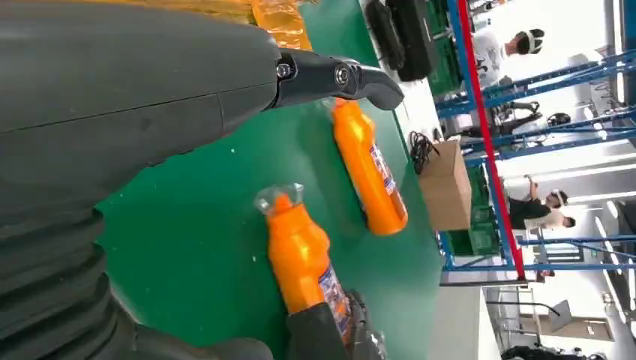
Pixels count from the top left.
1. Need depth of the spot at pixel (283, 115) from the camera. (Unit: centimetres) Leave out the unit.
47.4
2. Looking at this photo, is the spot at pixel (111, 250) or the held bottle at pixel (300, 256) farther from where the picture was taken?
held bottle at pixel (300, 256)
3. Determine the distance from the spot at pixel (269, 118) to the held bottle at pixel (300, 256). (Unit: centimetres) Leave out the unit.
19.7
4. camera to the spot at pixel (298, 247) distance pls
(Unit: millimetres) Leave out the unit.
369
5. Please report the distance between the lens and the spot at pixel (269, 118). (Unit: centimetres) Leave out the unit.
44.8
